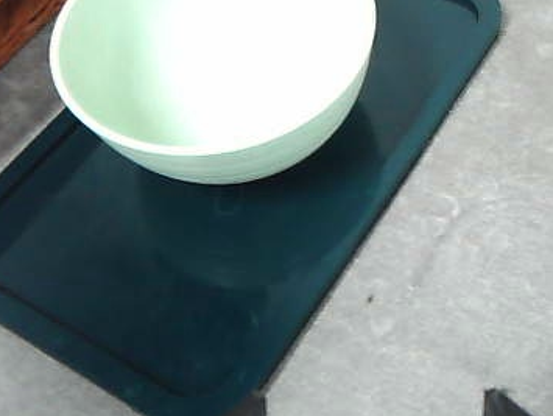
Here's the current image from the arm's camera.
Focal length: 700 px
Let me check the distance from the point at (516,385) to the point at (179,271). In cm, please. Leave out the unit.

14.9

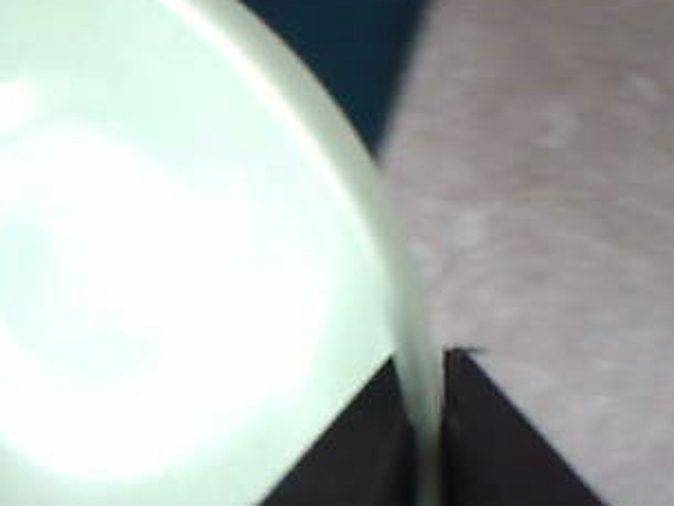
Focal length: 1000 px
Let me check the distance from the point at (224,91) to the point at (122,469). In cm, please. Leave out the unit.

6.5

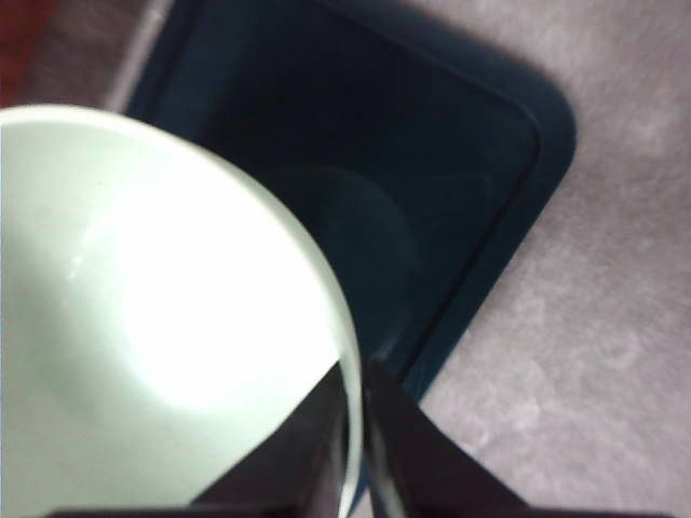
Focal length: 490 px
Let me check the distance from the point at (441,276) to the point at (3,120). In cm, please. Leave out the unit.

13.9

